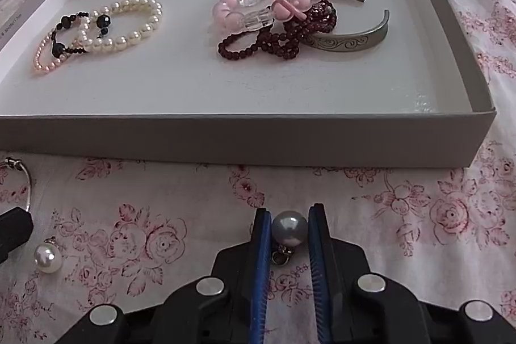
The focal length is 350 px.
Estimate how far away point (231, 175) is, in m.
0.145
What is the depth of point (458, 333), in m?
0.060
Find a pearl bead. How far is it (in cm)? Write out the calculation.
Location: (289, 226)
Endpoints: (289, 210), (289, 246)
Span in the image = 246 − 210 = 36 px
Real span ≈ 1.3 cm
Distance = focal length × real span ÷ span in the image = 350 × 1.3 ÷ 36 = 12.6 cm
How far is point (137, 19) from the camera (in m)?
0.233
